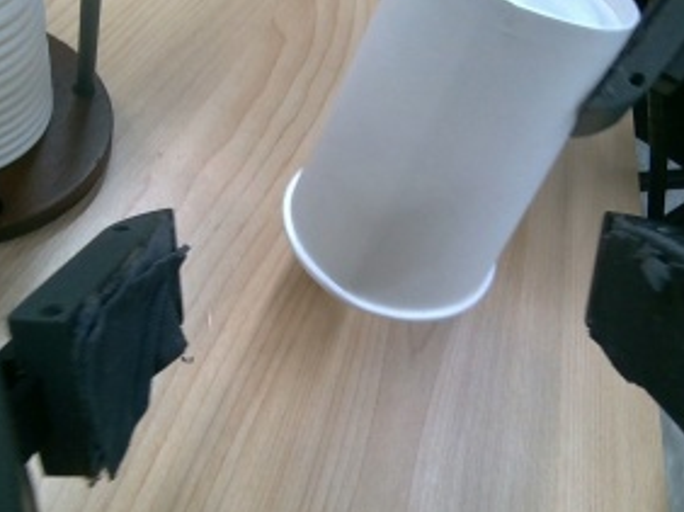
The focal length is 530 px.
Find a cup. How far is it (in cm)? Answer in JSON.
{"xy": [449, 124], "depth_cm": 12.2}
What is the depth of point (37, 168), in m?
0.187
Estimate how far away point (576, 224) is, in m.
0.299
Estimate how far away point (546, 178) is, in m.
0.313
